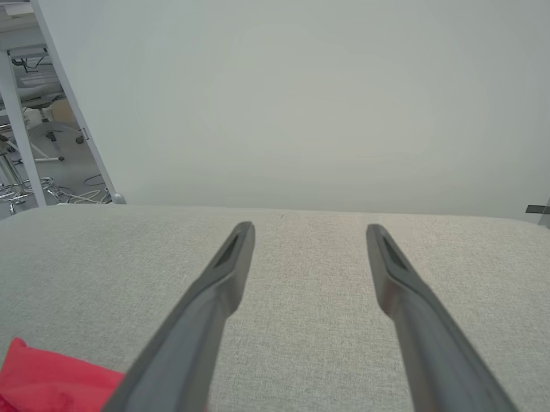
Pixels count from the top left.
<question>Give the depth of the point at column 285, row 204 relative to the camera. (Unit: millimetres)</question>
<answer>approx. 771mm</answer>
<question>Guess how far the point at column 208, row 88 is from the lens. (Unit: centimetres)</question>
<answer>approx. 66.5cm</answer>
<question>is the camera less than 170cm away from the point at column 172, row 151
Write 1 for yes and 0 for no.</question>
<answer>1</answer>
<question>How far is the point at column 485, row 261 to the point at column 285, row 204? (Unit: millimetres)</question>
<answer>approx. 499mm</answer>
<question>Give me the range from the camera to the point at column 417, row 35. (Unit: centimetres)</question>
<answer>approx. 48.1cm</answer>
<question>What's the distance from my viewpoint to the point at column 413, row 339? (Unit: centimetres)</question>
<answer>approx. 6.5cm</answer>
